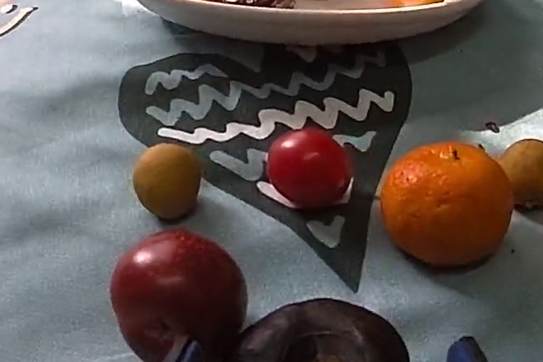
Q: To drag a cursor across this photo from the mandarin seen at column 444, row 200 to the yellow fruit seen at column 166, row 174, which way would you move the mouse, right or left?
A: left
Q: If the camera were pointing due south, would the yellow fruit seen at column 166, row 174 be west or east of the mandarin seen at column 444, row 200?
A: east
